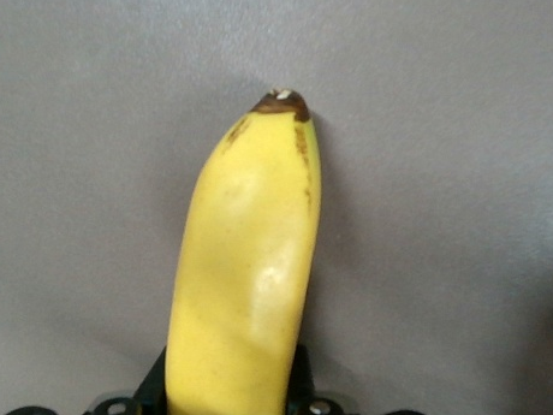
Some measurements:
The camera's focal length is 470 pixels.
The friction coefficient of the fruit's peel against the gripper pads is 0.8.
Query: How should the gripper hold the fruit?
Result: Grip it gently around its middle, since squeezing hard could bruise it.
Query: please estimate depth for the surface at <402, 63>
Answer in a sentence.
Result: By my estimate, the surface at <402, 63> is 139 millimetres from the camera.
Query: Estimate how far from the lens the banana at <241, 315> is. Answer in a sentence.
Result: The camera's distance to the banana at <241, 315> comes out to 119 millimetres.
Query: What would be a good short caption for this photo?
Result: A yellow banana with a dark brown tip in front of a plain grey surface.
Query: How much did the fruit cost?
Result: I can't tell its price from the photo.
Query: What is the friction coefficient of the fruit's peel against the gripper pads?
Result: The friction coefficient is 0.8.
